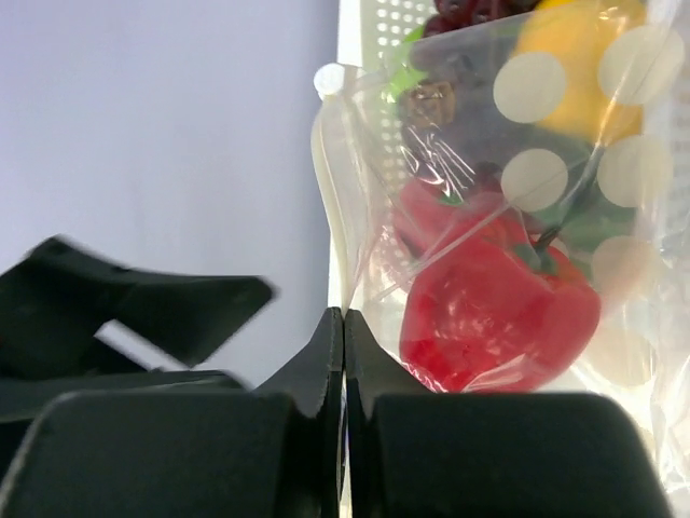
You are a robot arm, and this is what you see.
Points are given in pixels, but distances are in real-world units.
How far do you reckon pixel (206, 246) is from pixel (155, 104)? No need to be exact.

8 inches

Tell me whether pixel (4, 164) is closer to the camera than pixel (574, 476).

no

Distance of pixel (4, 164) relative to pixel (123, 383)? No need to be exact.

19 inches

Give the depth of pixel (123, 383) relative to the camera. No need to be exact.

6 inches

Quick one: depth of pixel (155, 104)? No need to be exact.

21 inches

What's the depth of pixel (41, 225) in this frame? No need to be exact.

20 inches

